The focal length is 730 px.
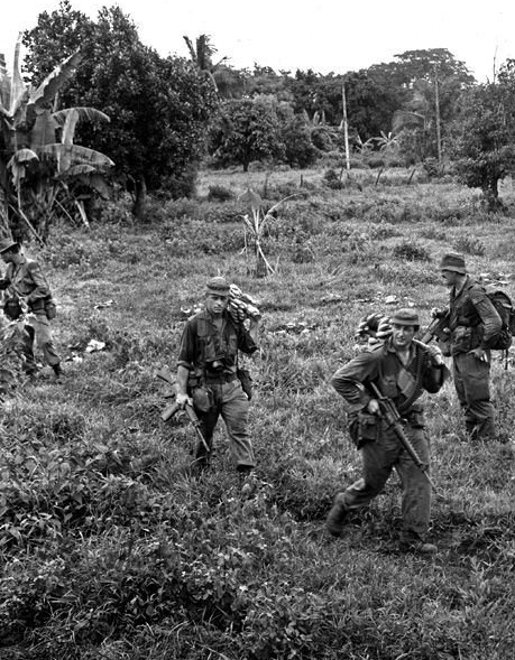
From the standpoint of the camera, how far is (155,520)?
17.5 ft

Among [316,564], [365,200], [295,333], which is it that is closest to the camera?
[316,564]

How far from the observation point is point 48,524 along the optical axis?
534 centimetres

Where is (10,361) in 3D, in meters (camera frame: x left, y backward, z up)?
(1.77, -5.26, -0.23)

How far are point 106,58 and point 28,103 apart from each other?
4.86 m

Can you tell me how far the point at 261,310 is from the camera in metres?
12.3

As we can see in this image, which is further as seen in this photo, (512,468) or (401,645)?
(512,468)

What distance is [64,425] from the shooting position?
7.22 meters

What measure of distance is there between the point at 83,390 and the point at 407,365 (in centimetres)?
443

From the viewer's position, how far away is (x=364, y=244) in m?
16.8

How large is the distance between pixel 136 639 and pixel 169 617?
23 centimetres

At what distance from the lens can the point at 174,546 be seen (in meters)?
4.75

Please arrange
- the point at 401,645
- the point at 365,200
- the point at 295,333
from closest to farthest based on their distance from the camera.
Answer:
the point at 401,645 → the point at 295,333 → the point at 365,200

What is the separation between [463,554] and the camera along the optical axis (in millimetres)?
5124

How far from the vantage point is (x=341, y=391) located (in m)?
5.15

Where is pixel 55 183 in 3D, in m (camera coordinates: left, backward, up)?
(5.04, -18.23, 3.67)

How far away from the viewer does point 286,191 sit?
25.0 meters

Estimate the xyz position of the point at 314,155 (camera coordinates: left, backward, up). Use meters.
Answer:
(-2.80, -35.51, 8.56)

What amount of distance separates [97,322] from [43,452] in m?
5.02

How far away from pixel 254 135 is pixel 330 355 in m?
22.5

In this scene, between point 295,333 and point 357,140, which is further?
point 357,140

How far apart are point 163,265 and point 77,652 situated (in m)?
12.1
